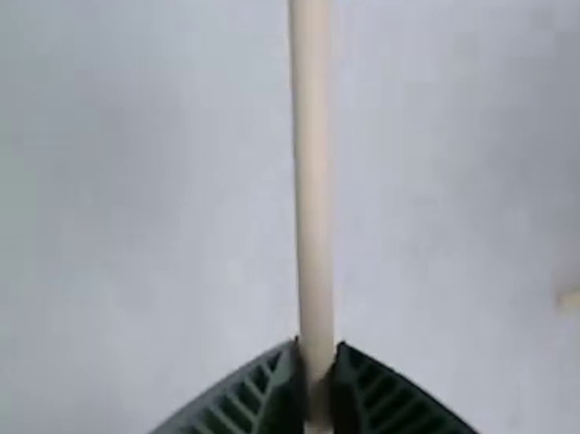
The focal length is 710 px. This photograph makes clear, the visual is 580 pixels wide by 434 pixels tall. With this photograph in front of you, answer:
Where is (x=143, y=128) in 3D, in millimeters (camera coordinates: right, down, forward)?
(-47, -29, 237)

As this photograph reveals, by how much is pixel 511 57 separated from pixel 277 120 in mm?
74

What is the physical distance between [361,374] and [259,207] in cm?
11.5

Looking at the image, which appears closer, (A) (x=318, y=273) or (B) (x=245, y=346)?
(A) (x=318, y=273)

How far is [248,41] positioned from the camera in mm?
228

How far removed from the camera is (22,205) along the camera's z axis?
24.7cm

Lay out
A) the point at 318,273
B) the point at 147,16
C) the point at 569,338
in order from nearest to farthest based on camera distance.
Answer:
the point at 318,273, the point at 569,338, the point at 147,16

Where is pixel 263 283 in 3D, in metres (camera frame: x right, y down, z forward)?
(-0.009, 0.021, 0.230)

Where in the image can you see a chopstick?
(307, 92)

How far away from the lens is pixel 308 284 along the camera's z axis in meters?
0.12

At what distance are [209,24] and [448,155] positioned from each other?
86 mm

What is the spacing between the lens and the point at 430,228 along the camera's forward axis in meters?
0.22

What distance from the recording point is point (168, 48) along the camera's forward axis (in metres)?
0.23

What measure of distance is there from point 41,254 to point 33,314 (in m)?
0.02

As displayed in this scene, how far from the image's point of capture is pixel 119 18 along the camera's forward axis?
0.24m

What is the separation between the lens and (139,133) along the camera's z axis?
0.24m

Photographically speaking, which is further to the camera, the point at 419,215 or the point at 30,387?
the point at 30,387

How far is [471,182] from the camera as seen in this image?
0.707 ft
